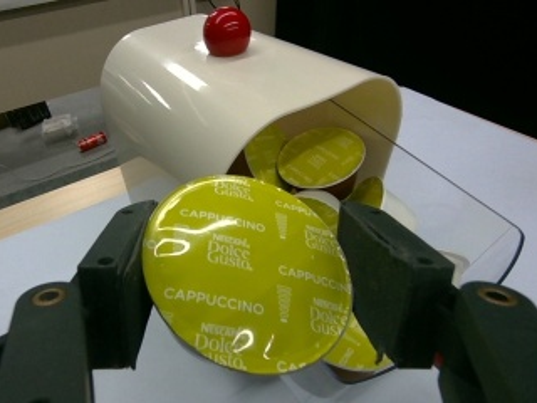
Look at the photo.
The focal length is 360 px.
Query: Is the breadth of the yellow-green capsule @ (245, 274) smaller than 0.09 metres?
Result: Yep.
